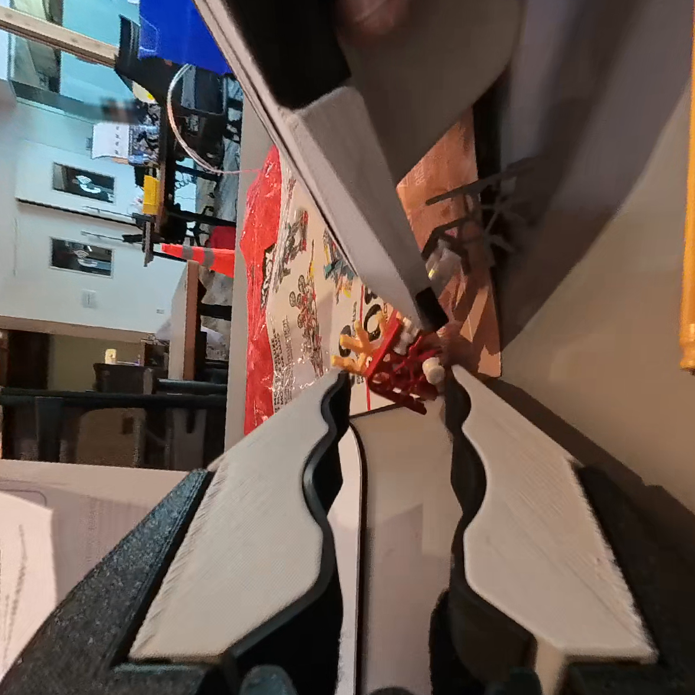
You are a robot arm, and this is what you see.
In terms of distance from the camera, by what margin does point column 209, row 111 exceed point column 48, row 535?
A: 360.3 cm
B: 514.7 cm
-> A
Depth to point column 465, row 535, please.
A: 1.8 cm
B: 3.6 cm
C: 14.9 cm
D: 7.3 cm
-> D
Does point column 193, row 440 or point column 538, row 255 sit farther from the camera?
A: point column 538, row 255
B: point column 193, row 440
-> B
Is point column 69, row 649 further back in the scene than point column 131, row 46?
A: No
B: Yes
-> A
